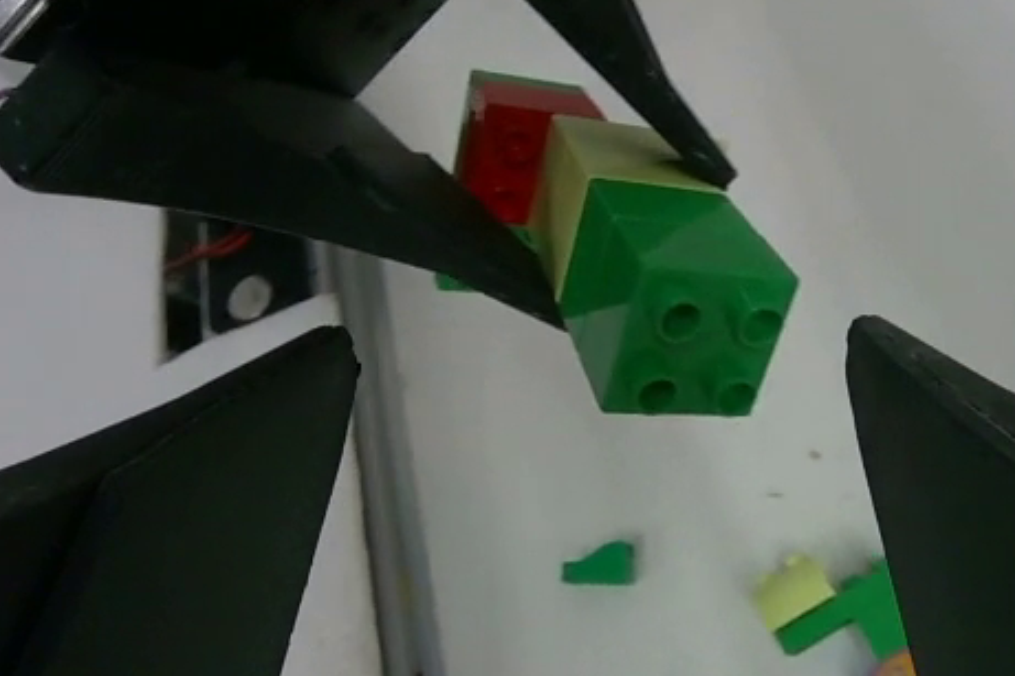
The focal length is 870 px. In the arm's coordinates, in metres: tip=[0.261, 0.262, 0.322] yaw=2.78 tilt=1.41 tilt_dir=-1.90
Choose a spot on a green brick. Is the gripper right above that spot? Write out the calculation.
Green brick: at (677, 298)
Where the gripper would land: (614, 362)
Offset right in the picture ≈ 0.014 m
Offset up in the picture ≈ 0.006 m
Picture right, in the arm's axes = (cos(yaw), sin(yaw)) = (cos(2.78), sin(2.78)) = (-0.935, 0.354)
Picture up, in the arm's axes = (-sin(yaw), cos(yaw)) = (-0.354, -0.935)
Move = offset right · picture right + offset up · picture up = 0.014 · (-0.935, 0.354) + 0.006 · (-0.354, -0.935) = (-0.015, -0.001) m
New position = tip + move = (0.261, 0.262) + (-0.015, -0.001) = (0.246, 0.261) m
Distance to move = √((-0.015)² + (-0.001)²) = 0.015 m
Lined up (within 0.02 m)? 0.015 < 0.02, so yes
